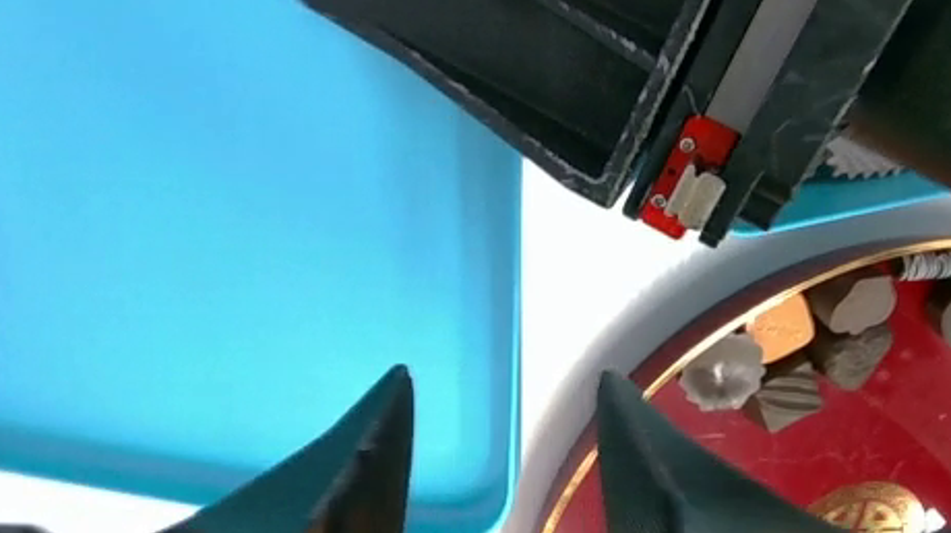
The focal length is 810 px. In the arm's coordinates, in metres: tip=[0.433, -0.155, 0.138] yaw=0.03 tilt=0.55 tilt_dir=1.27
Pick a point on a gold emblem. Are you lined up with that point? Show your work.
Gold emblem: at (879, 509)
Going straight down, the gripper lands at: (434, 217)
Error right in the picture: about 0.185 m
Error up in the picture: about -0.140 m
Picture right, in the arm's axes = (cos(yaw), sin(yaw)) = (cos(0.03), sin(0.03)) = (1.000, 0.030)
Picture up, in the arm's axes = (-sin(yaw), cos(yaw)) = (-0.030, 1.000)
Move = error right * picture right + error up * picture up = 0.185 * (1.000, 0.030) + (-0.140) * (-0.030, 1.000) = (0.189, -0.134) m
New position = tip + move = (0.433, -0.155) + (0.189, -0.134) = (0.622, -0.289) m
Length of the move = sqrt(0.189^2 + (-0.134)^2) = 0.232 m
Lined up (within 0.02 m)? 0.232 >= 0.02, so no
